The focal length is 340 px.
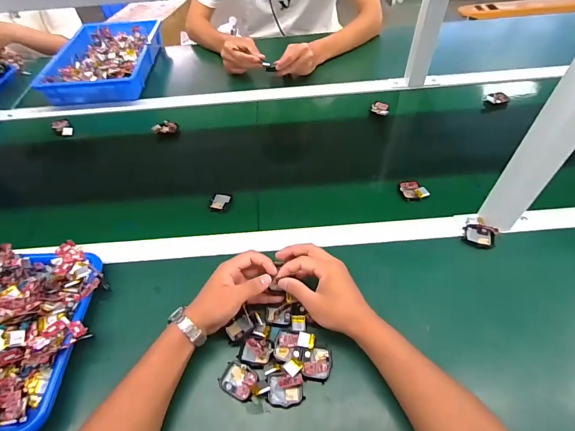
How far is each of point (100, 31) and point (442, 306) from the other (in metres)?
1.13

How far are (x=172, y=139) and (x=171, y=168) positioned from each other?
6.4cm

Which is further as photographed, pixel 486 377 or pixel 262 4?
pixel 262 4

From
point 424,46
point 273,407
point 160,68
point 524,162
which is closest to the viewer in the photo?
point 273,407

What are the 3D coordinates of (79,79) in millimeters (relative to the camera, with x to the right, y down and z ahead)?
(-501, -327, 820)

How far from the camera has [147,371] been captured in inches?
15.78

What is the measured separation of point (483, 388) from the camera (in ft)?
1.44

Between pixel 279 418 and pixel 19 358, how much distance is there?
0.34 meters

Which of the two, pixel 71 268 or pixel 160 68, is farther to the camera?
pixel 160 68

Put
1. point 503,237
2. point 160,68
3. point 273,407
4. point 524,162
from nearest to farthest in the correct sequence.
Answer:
point 273,407 → point 524,162 → point 503,237 → point 160,68

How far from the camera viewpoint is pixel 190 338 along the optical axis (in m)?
0.42

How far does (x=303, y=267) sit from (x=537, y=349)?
323 mm

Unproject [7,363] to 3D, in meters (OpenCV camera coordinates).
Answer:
(-0.347, 0.184, 0.419)

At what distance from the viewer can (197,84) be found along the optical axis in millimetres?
912

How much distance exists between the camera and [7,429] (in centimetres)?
39.0

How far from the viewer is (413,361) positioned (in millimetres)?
383

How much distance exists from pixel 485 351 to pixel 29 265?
2.157 ft

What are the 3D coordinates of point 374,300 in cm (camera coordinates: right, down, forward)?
(13.0, 12.9, 52.0)

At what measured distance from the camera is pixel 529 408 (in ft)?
1.39

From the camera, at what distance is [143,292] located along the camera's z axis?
1.698ft

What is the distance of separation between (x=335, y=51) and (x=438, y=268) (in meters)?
0.63

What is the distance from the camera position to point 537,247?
535mm

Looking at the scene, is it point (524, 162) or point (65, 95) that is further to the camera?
point (65, 95)
